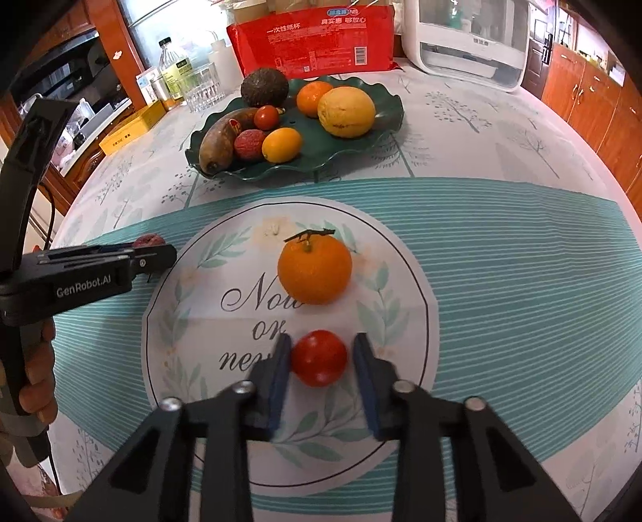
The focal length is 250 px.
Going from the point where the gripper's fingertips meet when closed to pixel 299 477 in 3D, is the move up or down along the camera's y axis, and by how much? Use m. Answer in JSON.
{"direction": "down", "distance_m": 0.071}

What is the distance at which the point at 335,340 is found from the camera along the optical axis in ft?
0.376

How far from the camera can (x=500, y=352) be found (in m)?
0.112

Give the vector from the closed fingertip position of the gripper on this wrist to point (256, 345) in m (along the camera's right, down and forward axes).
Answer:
(-0.039, 0.004, 0.007)

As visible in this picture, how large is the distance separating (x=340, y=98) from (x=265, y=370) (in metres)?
0.215

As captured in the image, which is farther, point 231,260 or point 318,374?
point 231,260

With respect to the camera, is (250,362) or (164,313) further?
(164,313)

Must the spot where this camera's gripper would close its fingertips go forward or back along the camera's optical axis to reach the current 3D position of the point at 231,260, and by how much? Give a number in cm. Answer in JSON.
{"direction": "forward", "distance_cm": 3.7}

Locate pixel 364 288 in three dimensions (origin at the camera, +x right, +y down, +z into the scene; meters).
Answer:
(0.025, 0.008, 0.144)

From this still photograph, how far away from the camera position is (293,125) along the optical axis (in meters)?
0.233

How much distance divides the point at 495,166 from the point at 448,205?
97 mm

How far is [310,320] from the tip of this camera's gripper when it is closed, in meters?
0.017

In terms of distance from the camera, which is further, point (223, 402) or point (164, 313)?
point (164, 313)

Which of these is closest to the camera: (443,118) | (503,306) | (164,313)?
(503,306)

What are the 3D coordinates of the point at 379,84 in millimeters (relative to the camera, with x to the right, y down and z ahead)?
(71, -239, 230)

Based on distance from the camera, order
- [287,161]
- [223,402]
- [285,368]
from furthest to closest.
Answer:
1. [287,161]
2. [285,368]
3. [223,402]

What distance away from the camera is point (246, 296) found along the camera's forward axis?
5.98 inches

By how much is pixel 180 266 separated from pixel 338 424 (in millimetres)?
160

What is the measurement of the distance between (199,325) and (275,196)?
0.115 metres

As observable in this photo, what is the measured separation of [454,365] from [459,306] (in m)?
0.035

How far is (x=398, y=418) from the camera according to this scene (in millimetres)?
67

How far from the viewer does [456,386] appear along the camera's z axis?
0.110 m

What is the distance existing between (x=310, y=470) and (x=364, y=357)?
0.236ft

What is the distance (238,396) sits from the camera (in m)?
0.071

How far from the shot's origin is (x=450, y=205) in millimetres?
165

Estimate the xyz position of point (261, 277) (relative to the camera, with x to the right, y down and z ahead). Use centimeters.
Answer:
(-3.9, 0.1, 15.7)

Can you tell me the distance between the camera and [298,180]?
19.6 cm
